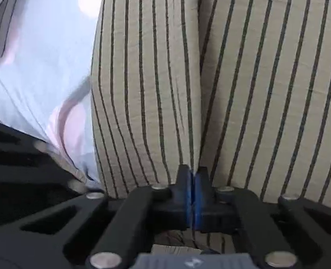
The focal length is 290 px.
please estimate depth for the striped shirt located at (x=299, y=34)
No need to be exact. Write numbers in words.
fourteen centimetres
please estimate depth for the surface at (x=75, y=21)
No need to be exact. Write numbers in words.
twenty-six centimetres
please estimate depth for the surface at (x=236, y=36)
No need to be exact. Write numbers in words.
fifteen centimetres
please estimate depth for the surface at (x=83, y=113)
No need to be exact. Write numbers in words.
twenty-six centimetres
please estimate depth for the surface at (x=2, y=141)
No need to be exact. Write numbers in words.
fourteen centimetres
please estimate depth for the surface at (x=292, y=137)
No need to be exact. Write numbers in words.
fourteen centimetres
